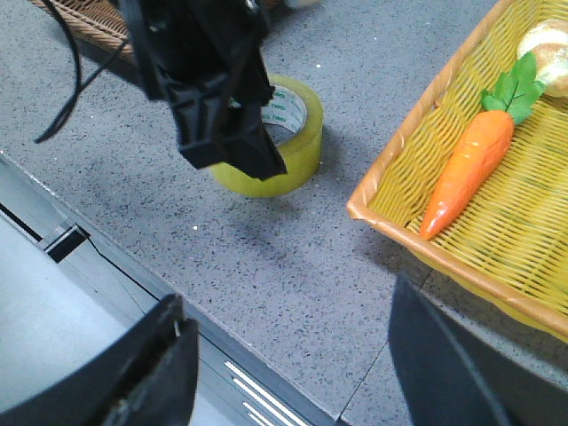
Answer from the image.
(1) Please state the horizontal and vertical adjustment that aligns the gripper's axis with the tape near [295, 108]. No need to be exact.
Solution: 7 millimeters to the right / 10 millimeters up
(2) Compared with the jaws, is the yellow basket near [503, 250] on the left or the right?
Solution: right
(3) can u tell if the toy carrot near [482, 146] is left or right of gripper
Solution: right
(4) how far ahead of the gripper tips is the yellow basket near [503, 250] along its axis
No need to be exact.
Solution: 212 millimeters
(5) Give me the range from the camera to the tape near [295, 108]. No need to be exact.
Solution: 405 millimeters
